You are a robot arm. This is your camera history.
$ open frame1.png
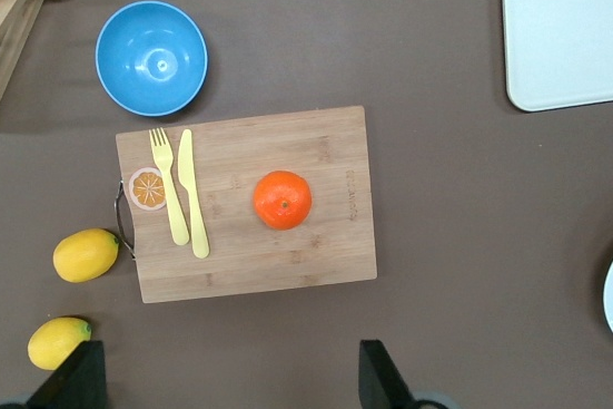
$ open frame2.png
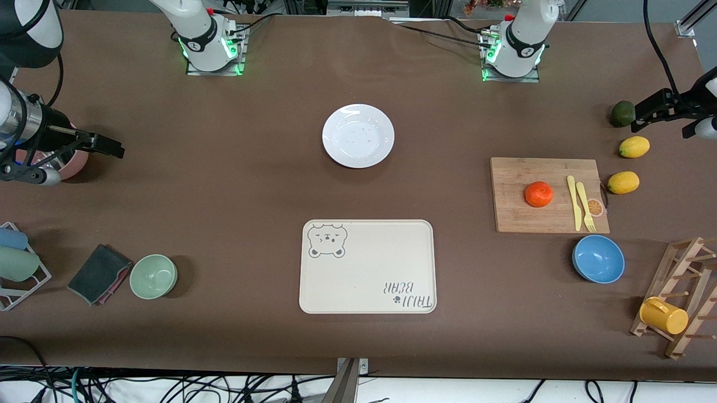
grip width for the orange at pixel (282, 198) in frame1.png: 7 cm
